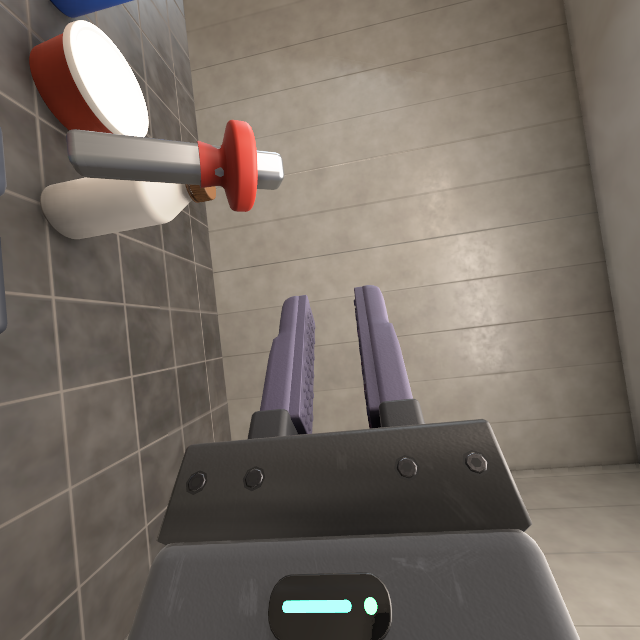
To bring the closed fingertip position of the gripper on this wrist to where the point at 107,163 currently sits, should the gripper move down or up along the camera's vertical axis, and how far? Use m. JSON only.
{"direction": "up", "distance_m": 0.080}

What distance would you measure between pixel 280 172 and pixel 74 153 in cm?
11.2

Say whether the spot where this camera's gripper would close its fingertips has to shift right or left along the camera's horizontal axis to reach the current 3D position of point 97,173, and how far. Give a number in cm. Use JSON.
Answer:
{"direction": "left", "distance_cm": 13.1}

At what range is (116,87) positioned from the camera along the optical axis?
34.0 cm

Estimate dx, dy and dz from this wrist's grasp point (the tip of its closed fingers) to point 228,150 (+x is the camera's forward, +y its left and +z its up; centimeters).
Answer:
(5.5, 6.1, 9.6)

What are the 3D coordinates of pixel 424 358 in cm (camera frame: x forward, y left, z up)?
(198.8, -67.2, -24.7)

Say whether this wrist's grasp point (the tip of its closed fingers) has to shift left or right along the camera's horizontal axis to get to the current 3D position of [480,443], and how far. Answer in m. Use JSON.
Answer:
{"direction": "right", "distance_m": 0.026}

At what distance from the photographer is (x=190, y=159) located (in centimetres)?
18.4

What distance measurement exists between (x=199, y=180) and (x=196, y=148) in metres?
0.018

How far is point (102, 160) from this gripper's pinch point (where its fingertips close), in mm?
152

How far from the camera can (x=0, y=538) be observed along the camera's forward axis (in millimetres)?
232

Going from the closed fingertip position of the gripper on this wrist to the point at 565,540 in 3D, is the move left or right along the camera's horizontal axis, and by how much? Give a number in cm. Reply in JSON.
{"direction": "right", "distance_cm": 101.9}

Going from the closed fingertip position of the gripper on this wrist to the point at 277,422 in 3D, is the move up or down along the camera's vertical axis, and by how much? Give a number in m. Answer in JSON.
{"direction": "down", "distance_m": 0.033}

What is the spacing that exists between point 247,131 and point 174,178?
0.173 ft

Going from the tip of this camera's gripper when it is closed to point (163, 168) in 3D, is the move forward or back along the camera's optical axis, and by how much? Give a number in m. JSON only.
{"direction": "forward", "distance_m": 0.050}

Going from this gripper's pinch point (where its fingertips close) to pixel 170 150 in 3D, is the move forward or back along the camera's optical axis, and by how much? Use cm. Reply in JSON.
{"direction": "forward", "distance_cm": 5.0}

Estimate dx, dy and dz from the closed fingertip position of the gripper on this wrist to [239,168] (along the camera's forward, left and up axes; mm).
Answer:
(51, 53, 83)

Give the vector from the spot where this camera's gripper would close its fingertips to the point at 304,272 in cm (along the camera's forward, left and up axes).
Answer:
(198.0, 11.1, 31.8)

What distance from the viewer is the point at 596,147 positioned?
1.817m

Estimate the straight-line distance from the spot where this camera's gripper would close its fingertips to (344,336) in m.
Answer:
1.942
